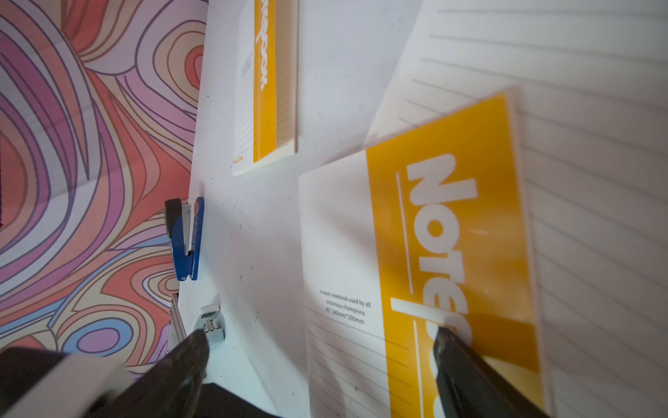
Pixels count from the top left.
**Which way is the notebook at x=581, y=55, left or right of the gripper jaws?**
Compared with the jaws, the notebook at x=581, y=55 is off to the right.

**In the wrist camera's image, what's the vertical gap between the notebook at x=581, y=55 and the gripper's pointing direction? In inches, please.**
Relative to where the jaws point in the wrist view, the notebook at x=581, y=55 is 3.8 inches up.

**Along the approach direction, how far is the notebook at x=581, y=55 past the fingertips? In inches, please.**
Along the tool axis, the notebook at x=581, y=55 sits beyond the tool tip by 1.3 inches.

